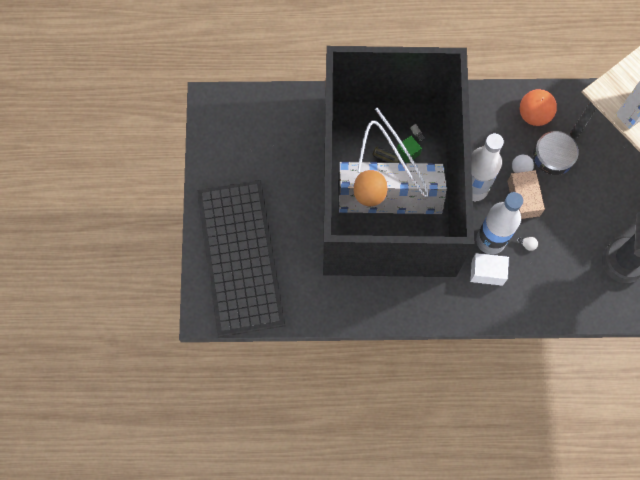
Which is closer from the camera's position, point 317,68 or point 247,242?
point 247,242

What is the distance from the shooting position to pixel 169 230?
8.703 feet

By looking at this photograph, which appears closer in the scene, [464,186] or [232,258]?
[464,186]

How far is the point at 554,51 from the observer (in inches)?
111.31

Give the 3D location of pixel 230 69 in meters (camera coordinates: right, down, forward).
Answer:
(-0.268, -0.511, 2.805)

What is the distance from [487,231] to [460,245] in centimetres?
14.2

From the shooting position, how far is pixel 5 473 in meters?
2.451

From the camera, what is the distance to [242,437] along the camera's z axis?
2.481m

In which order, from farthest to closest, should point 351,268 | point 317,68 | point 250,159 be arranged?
1. point 317,68
2. point 250,159
3. point 351,268

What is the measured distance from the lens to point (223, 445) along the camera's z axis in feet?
8.118

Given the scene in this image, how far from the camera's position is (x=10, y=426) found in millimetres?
2487

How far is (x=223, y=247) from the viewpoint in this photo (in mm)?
1827

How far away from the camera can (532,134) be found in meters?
1.920

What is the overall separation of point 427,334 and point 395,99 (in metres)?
0.486

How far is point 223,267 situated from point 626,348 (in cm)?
128.7

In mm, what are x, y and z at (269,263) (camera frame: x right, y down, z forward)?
(-98, 46, 1817)

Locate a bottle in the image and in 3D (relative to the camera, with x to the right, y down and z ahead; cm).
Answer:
[500, 224], at (32.7, -2.8, 169.6)

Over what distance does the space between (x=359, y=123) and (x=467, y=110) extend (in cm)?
29.4
